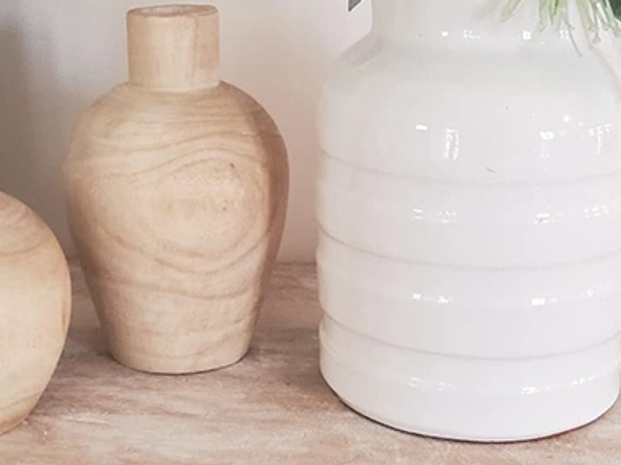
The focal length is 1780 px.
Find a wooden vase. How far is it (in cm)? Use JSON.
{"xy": [178, 199], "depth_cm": 90.2}
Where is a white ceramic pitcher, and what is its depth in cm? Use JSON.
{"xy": [488, 202], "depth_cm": 84.6}
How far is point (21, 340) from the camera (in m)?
0.850
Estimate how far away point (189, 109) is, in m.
0.917
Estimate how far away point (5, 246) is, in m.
0.856
